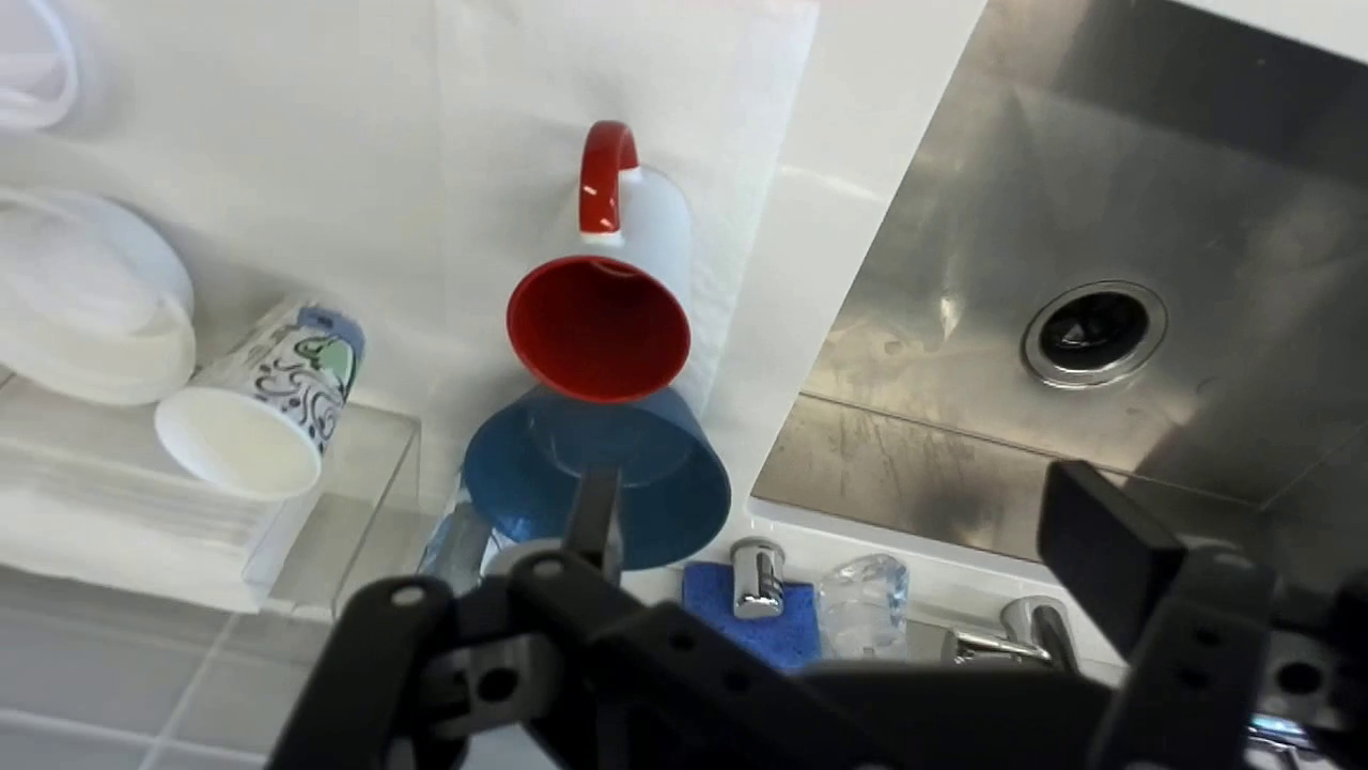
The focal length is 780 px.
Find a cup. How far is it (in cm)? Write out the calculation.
Pixel: (249, 420)
Edges: (232, 351), (322, 458)
Span in pixels = √((322 − 232)² + (458 − 351)²) = 140 px
Actual span ≈ 8.0 cm
Distance from the camera = focal length × actual span / span in pixels = 780 × 8.0 / 140 = 44.6 cm
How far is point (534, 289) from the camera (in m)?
0.377
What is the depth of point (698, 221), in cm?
45.4
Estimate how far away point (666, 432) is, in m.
0.545
